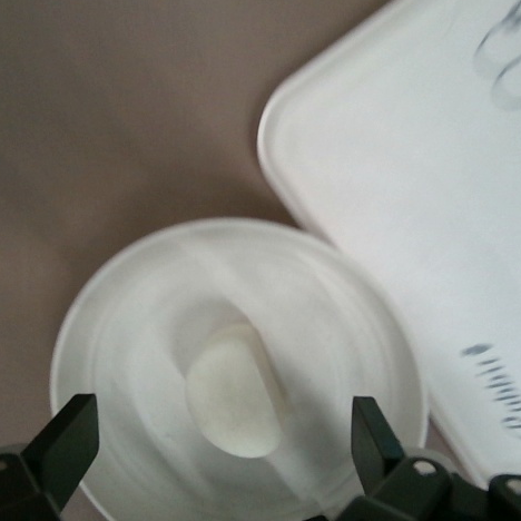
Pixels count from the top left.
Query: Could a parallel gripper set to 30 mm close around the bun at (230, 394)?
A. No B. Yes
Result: A
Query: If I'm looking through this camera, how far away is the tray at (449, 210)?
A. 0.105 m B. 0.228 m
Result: B
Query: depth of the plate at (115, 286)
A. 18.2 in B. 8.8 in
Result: B
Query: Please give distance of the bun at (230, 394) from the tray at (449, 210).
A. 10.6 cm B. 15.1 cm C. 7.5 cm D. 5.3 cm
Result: B
